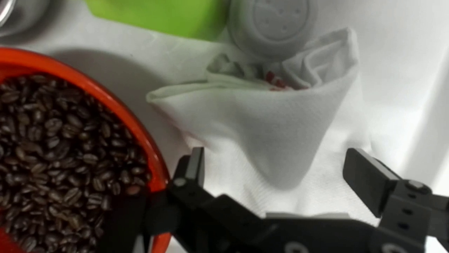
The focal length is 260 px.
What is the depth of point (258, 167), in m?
0.164
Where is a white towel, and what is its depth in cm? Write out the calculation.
Position in the image: (275, 152)
Endpoints: (190, 146), (365, 125)
Size in the image = √((365 - 190)² + (146 - 125)²) = 176 px
Real size ≈ 11.6 cm
Depth = focal length · real size / size in the image = 260 · 11.6 / 176 = 17.1 cm
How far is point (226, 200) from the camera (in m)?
0.095
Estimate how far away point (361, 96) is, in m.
0.163
